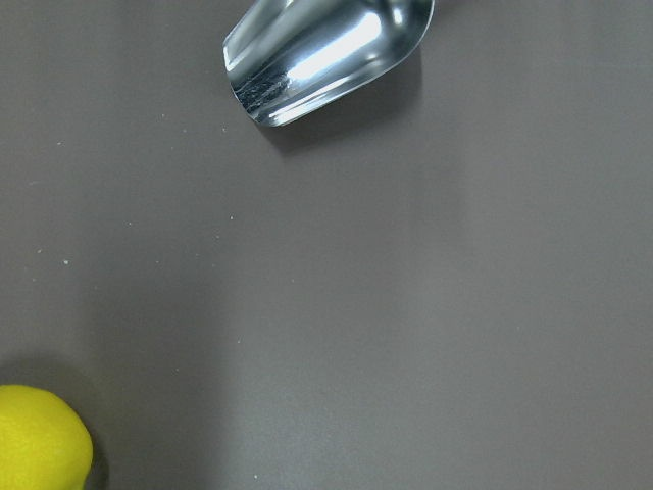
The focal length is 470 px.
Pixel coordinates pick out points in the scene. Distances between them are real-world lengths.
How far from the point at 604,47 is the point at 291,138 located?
240mm

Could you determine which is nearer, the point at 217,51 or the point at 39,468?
the point at 39,468

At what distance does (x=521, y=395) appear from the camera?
1.106 feet

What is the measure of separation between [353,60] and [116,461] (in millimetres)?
319

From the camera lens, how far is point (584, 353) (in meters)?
0.339

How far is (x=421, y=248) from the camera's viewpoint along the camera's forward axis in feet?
1.108

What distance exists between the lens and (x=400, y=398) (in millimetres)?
334

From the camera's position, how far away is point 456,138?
341mm

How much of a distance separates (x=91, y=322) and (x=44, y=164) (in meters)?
0.115

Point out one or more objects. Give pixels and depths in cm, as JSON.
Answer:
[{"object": "metal scoop", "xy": [327, 57], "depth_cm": 31.5}]

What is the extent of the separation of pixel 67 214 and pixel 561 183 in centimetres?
35.3

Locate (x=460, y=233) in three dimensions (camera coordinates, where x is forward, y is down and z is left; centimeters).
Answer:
(33.9, -0.7, -9.5)

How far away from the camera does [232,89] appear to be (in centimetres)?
32.6

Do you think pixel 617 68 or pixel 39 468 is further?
pixel 617 68

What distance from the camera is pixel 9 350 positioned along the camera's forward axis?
0.326 metres

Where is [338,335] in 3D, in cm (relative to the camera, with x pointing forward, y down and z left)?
(33.4, 6.5, -0.7)

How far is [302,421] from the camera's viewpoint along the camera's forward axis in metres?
0.331
